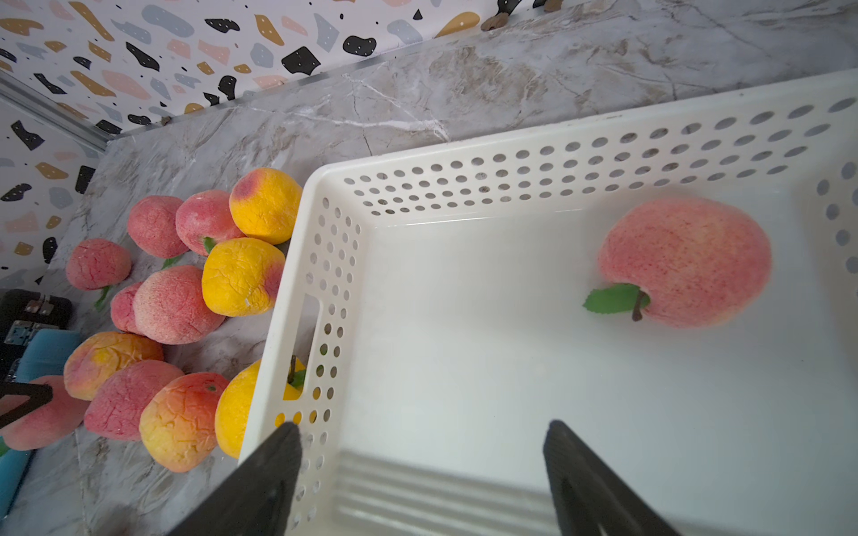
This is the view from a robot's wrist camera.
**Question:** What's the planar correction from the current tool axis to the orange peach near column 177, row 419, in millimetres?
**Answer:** left 191 millimetres and down 115 millimetres

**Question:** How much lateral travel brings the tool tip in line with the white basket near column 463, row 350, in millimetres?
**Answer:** right 30 millimetres

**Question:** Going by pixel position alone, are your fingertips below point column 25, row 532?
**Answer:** no

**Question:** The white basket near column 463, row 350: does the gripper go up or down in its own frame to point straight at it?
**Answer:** down

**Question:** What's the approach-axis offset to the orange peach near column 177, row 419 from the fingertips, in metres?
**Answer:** about 0.095 metres

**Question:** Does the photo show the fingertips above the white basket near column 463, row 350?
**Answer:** no

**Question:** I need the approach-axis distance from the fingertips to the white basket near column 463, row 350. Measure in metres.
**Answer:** about 0.119 metres

